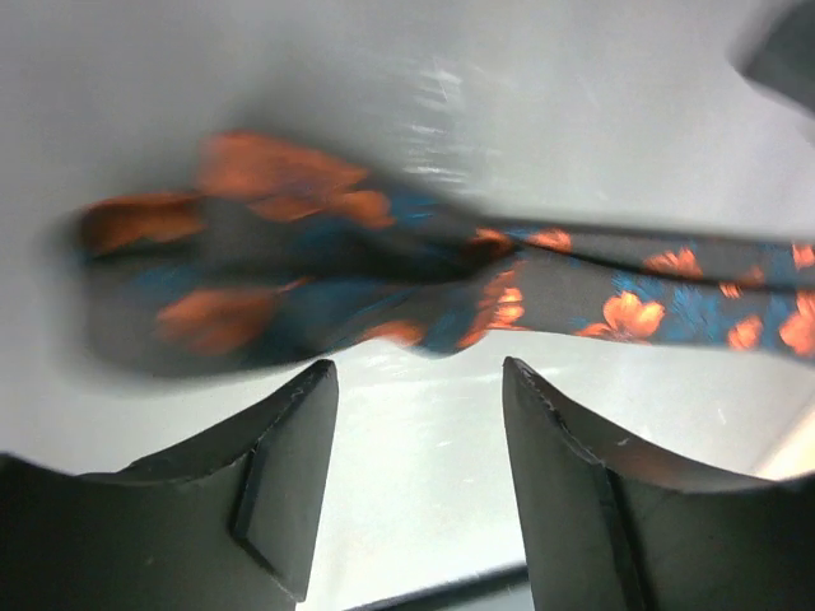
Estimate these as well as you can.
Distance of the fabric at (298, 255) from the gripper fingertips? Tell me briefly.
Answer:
roughly 5.1 cm
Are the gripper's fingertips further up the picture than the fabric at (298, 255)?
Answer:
no
